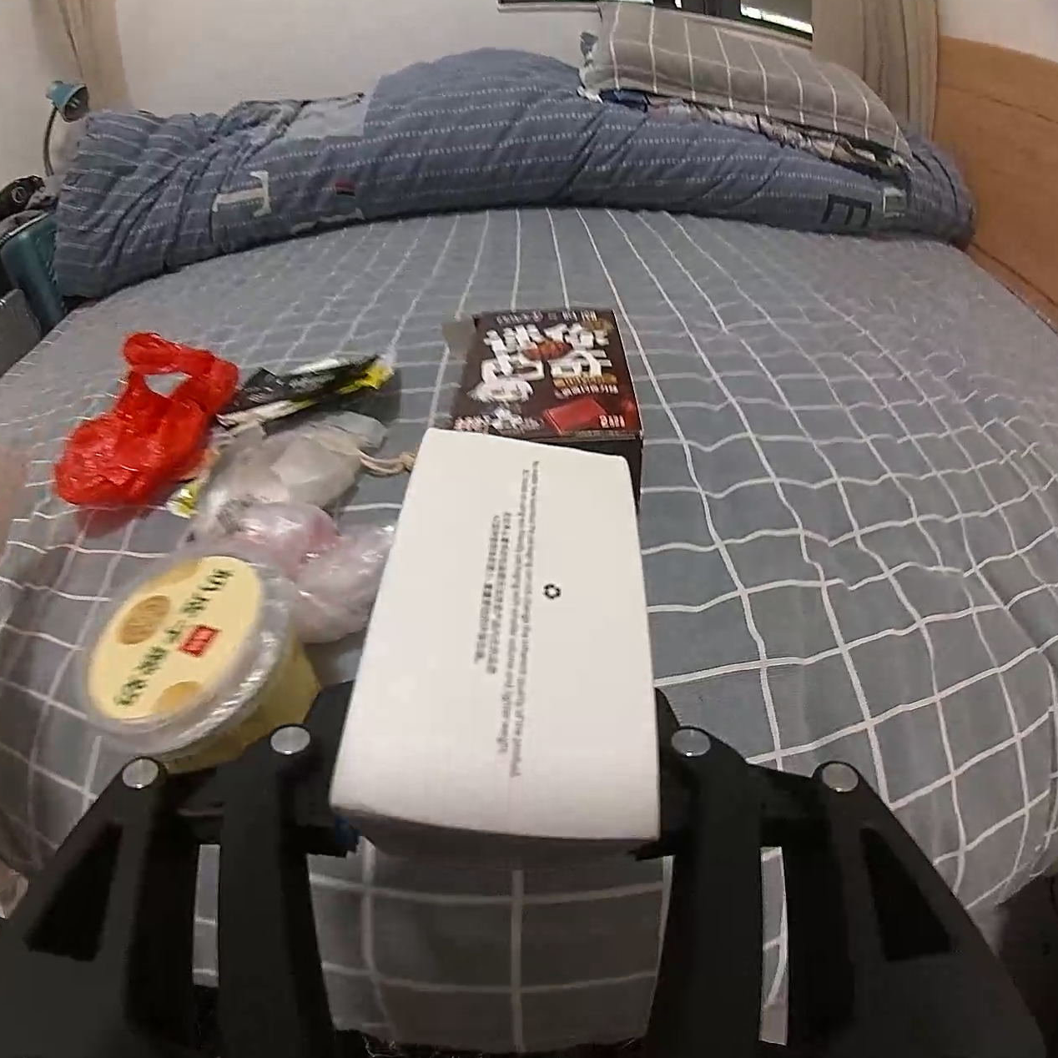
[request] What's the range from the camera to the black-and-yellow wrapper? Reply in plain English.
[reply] The photo places the black-and-yellow wrapper at a depth of 12.8 inches.
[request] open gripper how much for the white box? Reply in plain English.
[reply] A grasp on the white box requires a jaw opening of about 1.9 inches.
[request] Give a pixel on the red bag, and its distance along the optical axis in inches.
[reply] (141, 435), 11.1 inches
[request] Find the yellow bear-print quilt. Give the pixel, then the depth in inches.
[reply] I can't find the yellow bear-print quilt in this picture.
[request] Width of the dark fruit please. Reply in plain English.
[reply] This image doesn't seem to have a dark fruit in it.
